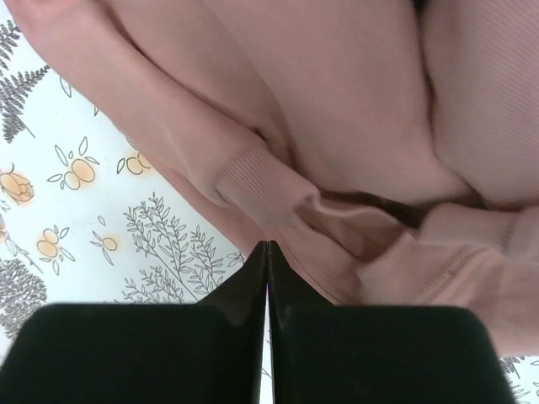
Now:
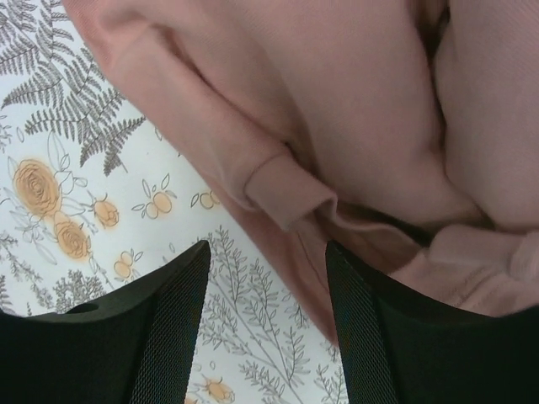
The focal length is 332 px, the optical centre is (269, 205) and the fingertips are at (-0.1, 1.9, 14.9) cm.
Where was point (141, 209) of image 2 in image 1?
[59, 179]
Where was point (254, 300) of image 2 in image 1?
[199, 269]
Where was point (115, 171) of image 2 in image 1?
[19, 136]
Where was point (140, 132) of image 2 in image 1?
[42, 88]
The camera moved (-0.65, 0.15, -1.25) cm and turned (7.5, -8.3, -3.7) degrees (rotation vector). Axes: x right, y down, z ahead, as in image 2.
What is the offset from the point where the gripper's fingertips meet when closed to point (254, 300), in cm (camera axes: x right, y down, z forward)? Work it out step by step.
Same point in image 1: (199, 269)
Lens distortion: small
Without the rotation = (199, 269) rotated by (-7.5, 8.3, 3.7) degrees = (241, 310)
Disparity in x = 241 - 254 = -13 px
Pixels from centre = 241 - 269 = -28 px
Depth = (focal length × move right - pixels from centre × move ahead) / disparity = (332 × (-0.65) - (-28) × (-1.25)) / (-13) = (-215.8 - 35) / (-13) = -250.8 / (-13) = 19.3 cm
Right of the camera = (x - centre x) × depth / focal length = (254 - 269) × 19.3 / 332 = -0.9 cm
Down from the camera = (y - centre y) × depth / focal length = (300 - 205) × 19.3 / 332 = 5.5 cm
Offset = (right, down, depth) - fingertips = (-0.9, 5.5, 19.3) - (-0.1, 1.9, 14.9) = (-0.8, 3.6, 4.4) cm
Between the fingers? no
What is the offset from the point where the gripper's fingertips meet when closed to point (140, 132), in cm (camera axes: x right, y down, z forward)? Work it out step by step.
Same point in image 1: (42, 88)
Lens distortion: small
Without the rotation = (42, 88) rotated by (-7.5, 8.3, 3.7) degrees = (119, 131)
Disparity in x = 119 - 140 = -21 px
Pixels from centre = 119 - 269 = -150 px
Depth = (focal length × move right - pixels from centre × move ahead) / disparity = (332 × (-0.65) - (-150) × (-1.25)) / (-21) = (-215.8 - 187.5) / (-21) = -403.3 / (-21) = 19.2 cm
Right of the camera ≈ -7.6 cm
Down from the camera ≈ -4.3 cm
Offset = (right, down, depth) - fingertips = (-7.6, -4.3, 19.2) - (-0.1, 1.9, 14.9) = (-7.5, -6.2, 4.3) cm
Between the fingers? no
